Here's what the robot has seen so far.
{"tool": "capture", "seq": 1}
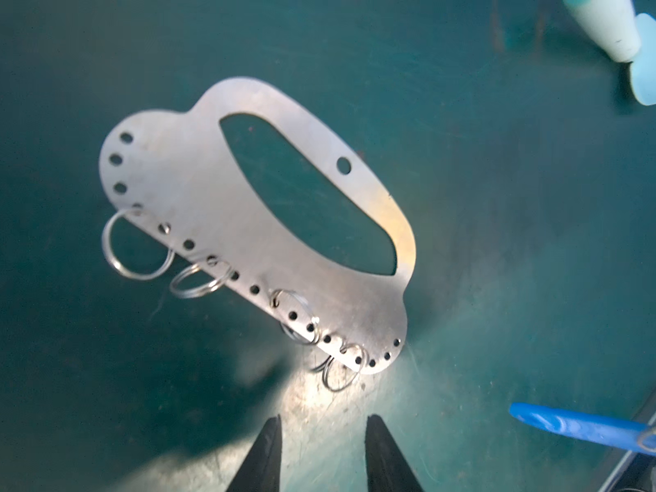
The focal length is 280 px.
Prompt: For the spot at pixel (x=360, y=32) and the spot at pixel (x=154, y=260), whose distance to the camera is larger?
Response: spot at pixel (x=360, y=32)

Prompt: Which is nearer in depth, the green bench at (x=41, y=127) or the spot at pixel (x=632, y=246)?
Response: green bench at (x=41, y=127)

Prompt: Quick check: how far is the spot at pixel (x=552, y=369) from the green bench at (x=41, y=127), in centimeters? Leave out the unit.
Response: 30.6

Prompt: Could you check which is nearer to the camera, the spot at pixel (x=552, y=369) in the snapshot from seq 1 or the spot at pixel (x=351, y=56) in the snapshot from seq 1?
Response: spot at pixel (x=351, y=56) in the snapshot from seq 1

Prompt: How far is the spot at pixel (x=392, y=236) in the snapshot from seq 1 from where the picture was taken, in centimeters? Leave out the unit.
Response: 14.7

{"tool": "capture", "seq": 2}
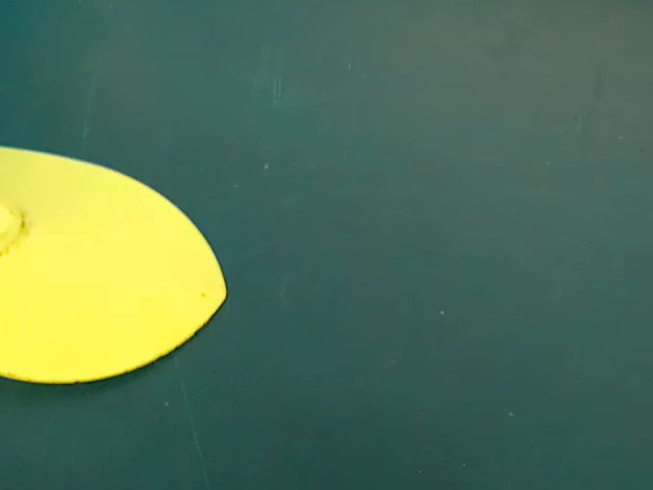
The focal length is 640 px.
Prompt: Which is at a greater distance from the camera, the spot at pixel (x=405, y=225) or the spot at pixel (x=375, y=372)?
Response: spot at pixel (x=405, y=225)

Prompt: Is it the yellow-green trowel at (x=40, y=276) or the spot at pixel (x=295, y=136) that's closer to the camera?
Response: yellow-green trowel at (x=40, y=276)

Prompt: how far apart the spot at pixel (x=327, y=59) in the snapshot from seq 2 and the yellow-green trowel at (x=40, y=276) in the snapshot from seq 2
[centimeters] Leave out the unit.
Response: 12.8

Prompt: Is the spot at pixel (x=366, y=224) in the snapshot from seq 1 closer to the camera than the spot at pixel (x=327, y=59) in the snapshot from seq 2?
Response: Yep

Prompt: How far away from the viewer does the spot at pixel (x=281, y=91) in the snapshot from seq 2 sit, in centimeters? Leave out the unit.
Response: 22.9

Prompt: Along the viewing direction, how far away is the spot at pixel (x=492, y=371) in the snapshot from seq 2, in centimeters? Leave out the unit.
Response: 17.6

